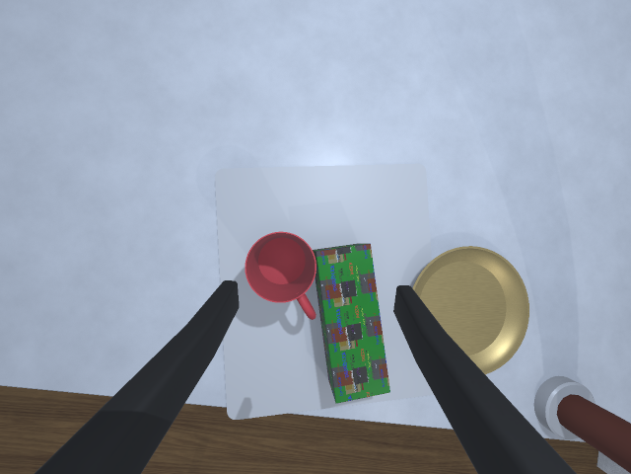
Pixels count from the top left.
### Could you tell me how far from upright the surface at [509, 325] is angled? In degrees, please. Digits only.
61

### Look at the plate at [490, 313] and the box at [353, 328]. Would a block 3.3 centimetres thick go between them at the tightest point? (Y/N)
Y

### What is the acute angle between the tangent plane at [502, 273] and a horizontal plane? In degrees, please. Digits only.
33

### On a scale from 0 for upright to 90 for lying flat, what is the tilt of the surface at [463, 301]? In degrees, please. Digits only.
90

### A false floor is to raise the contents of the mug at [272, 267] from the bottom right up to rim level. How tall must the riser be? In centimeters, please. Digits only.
10.0

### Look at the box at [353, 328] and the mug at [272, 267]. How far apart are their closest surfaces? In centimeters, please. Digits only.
0.7

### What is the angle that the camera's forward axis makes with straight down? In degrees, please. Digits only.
7

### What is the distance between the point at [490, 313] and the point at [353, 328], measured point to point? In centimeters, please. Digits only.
24.6

